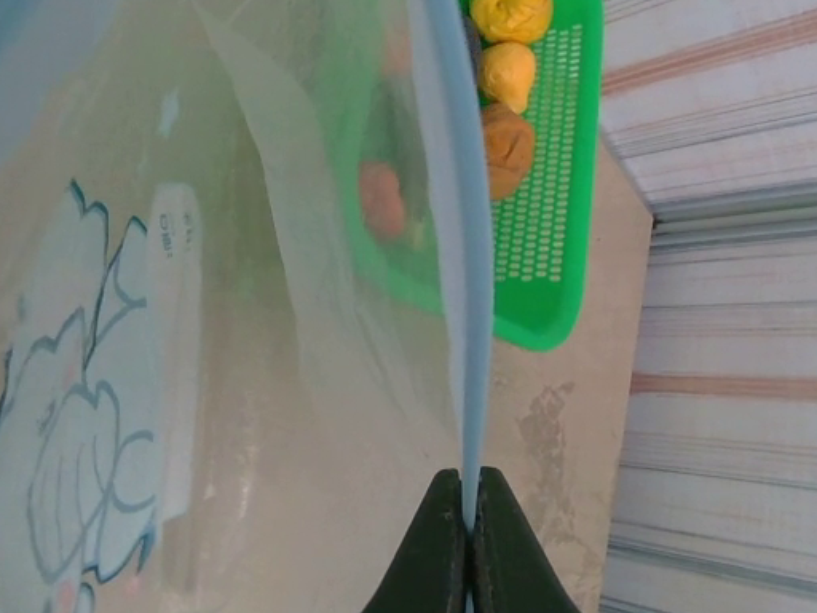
[INFO] the green basket at (x=540, y=225) camera distance: 52.9 cm
[INFO] the food at (x=508, y=64) - width: 4.8 cm
[INFO] distance from camera to the food at (x=508, y=64): 53.3 cm
